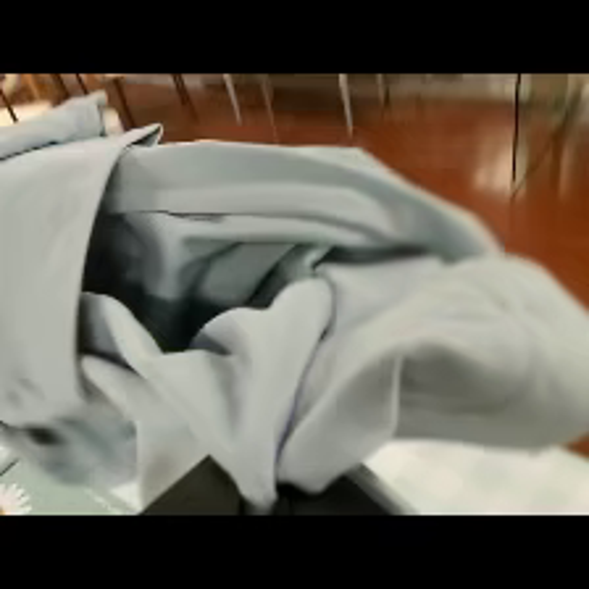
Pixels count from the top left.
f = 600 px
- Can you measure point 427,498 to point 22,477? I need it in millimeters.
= 592
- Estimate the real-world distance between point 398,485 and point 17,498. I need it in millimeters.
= 550
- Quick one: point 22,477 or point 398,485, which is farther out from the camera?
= point 22,477
